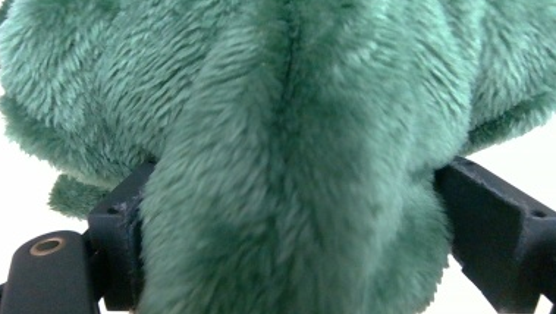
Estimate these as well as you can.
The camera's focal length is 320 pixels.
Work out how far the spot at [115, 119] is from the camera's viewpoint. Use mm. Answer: 78 millimetres.
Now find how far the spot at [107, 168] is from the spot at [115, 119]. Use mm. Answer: 13 millimetres.
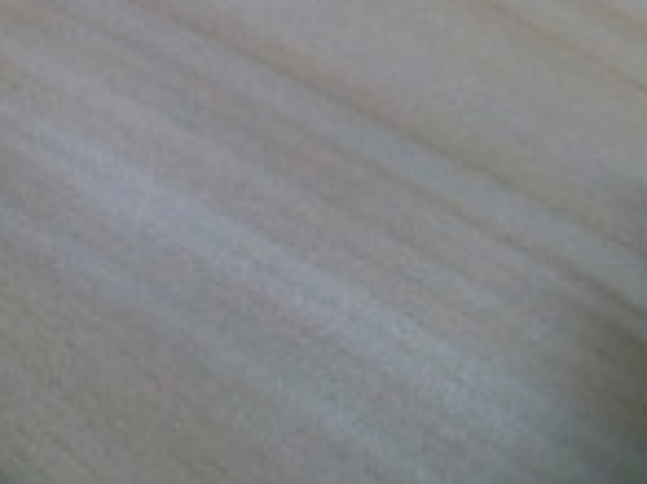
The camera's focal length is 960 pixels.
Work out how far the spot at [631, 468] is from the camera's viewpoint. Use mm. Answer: 107 millimetres.
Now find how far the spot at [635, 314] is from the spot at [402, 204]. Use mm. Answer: 27 millimetres.
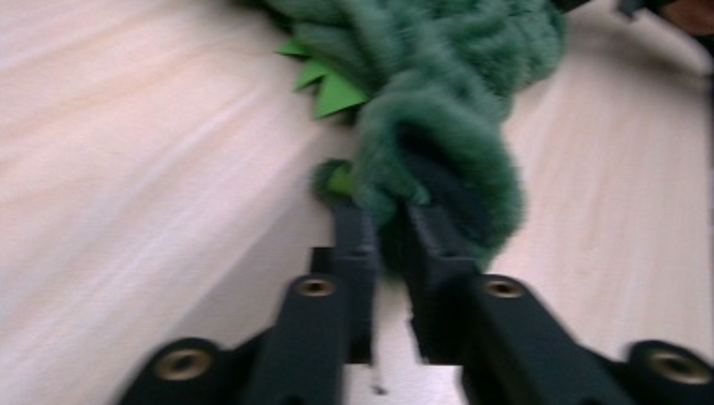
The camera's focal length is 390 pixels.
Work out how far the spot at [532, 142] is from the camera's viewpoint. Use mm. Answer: 205 millimetres.
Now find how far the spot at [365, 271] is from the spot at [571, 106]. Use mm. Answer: 216 millimetres.
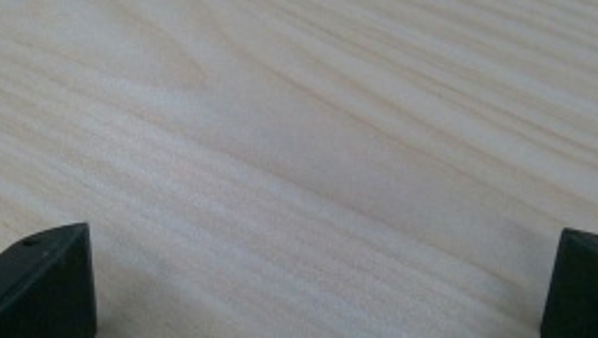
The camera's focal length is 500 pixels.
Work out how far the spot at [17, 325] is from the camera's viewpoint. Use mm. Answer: 59 millimetres.
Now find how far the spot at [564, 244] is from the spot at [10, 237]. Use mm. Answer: 109 millimetres.
